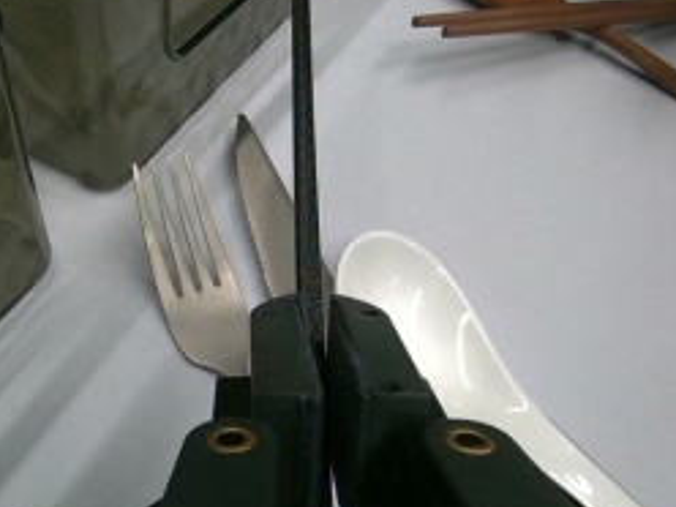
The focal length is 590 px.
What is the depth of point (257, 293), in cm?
18.3
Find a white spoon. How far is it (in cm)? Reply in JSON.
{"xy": [391, 273], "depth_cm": 16.9}
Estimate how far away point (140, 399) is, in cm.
15.9
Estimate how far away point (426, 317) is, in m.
0.168
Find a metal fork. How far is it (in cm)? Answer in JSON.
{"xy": [203, 303], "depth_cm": 17.4}
